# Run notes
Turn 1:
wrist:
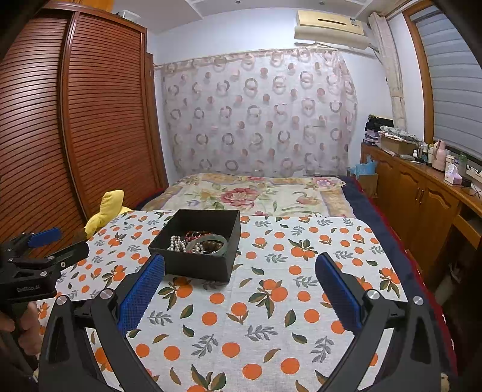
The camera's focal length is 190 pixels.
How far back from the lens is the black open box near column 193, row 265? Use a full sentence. Along the camera's viewing axis, the black open box near column 193, row 265 is 25.9 centimetres out.
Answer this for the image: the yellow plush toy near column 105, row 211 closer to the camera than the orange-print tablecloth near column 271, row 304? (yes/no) No.
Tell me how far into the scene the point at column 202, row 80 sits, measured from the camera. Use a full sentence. From the lens, the point at column 202, row 80 is about 181.5 centimetres away.
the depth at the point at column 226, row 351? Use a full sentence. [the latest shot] The camera sees the point at column 226, row 351 at a depth of 16.5 centimetres.
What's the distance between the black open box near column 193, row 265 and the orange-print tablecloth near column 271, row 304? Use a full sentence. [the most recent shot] In the real scene, the black open box near column 193, row 265 and the orange-print tablecloth near column 271, row 304 are separated by 12.6 centimetres, point to point.
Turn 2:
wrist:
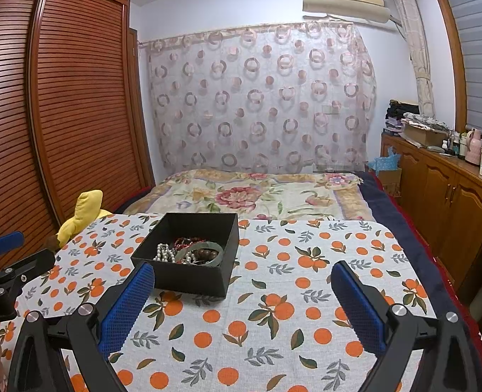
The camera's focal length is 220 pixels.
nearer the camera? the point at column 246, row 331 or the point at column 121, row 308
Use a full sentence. Of the point at column 246, row 331 and the point at column 121, row 308, nearest the camera position is the point at column 121, row 308.
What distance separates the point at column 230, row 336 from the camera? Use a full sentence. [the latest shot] Along the camera's viewing axis, the point at column 230, row 336 is 20.8 centimetres out.
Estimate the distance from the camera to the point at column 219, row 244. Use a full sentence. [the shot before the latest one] As far as I can tell, the point at column 219, row 244 is 31.4 centimetres from the camera.
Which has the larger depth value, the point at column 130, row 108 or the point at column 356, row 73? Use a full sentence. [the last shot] Of the pair the point at column 130, row 108 and the point at column 356, row 73, the one farther out is the point at column 356, row 73.
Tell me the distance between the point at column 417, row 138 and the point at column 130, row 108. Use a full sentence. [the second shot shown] The straight-line distance between the point at column 417, row 138 and the point at column 130, row 108 is 208.1 centimetres.
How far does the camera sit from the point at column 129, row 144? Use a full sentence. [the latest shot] As far as I can tell, the point at column 129, row 144 is 123.7 centimetres from the camera.
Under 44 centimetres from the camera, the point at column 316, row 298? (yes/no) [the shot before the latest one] Yes.
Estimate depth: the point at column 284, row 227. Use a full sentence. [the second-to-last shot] The distance from the camera to the point at column 284, row 227 is 38.7 centimetres.
